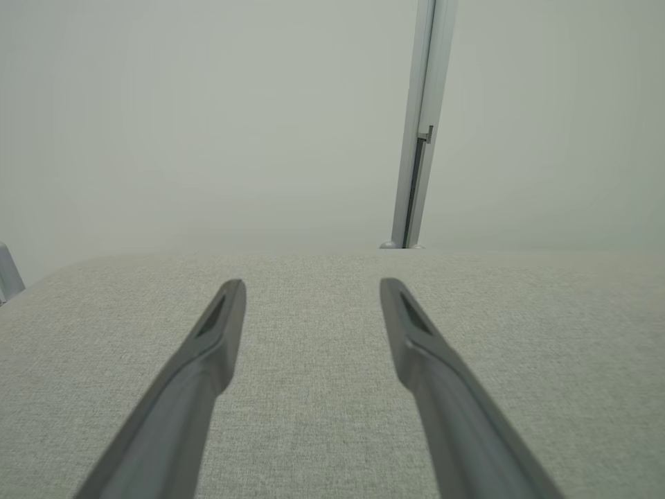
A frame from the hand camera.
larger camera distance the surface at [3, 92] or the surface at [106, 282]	the surface at [3, 92]
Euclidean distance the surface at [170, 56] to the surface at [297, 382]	27.4 inches
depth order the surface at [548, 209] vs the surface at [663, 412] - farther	the surface at [548, 209]
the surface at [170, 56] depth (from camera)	25.9 inches
